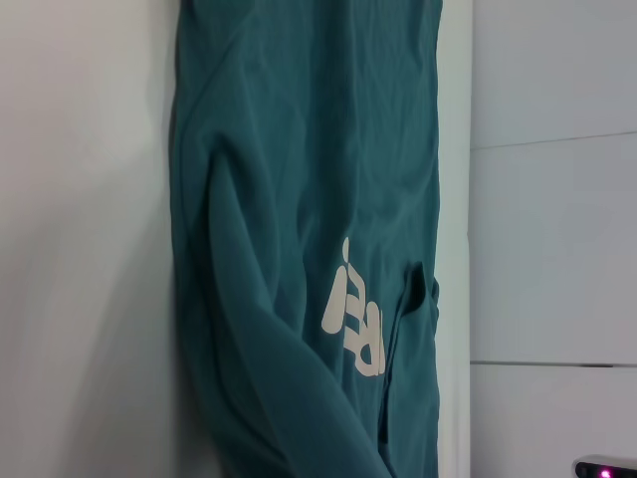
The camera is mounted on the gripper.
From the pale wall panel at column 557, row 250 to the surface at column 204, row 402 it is 890 millimetres.
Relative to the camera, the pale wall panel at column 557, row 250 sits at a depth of 980 millimetres.
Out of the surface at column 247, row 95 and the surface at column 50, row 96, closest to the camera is the surface at column 50, row 96.
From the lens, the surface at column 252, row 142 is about 210 millimetres away.
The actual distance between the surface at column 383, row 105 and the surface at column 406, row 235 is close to 115 millimetres.
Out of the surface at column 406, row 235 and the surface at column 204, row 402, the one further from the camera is the surface at column 406, row 235.
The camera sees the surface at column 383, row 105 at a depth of 468 millimetres.
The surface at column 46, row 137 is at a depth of 155 millimetres.
